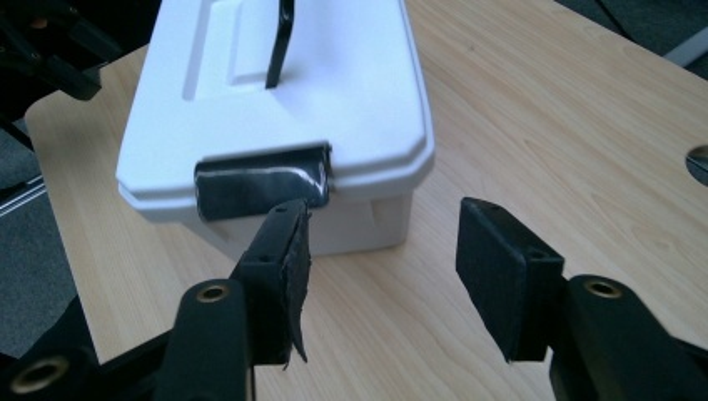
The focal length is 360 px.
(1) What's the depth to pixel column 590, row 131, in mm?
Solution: 339 mm
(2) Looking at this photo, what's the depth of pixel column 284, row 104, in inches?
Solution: 8.2 in
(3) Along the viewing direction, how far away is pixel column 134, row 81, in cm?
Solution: 45.5 cm
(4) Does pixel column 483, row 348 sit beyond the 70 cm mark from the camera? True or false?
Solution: false
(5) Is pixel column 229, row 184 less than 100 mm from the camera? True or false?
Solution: false
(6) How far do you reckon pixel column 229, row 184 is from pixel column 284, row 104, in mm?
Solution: 59 mm
